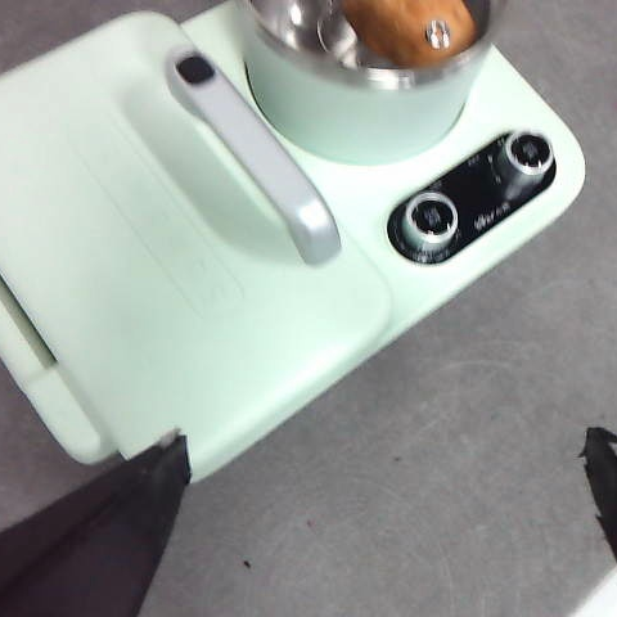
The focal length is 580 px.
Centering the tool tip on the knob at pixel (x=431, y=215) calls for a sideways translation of 1.0 inches right.
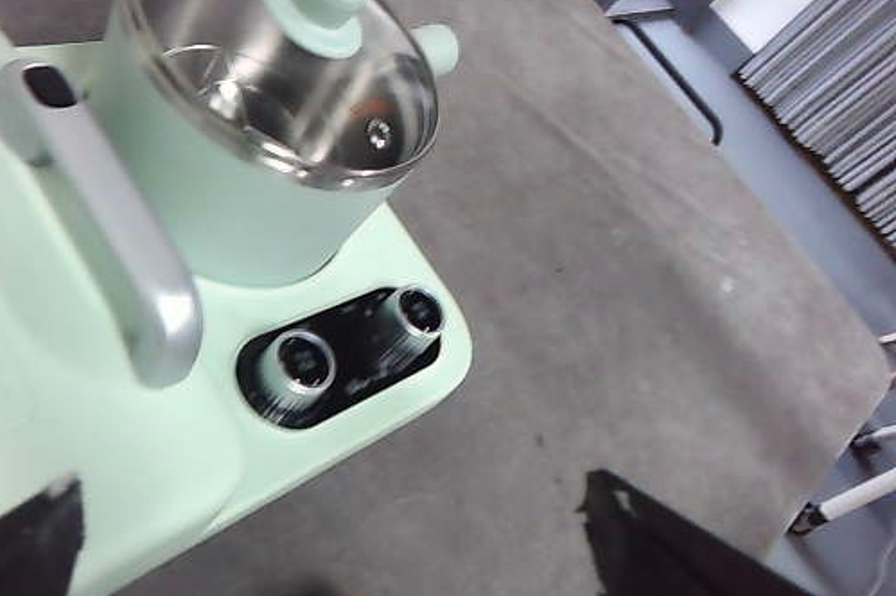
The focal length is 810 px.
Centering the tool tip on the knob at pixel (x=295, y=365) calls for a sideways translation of 0.7 inches left.
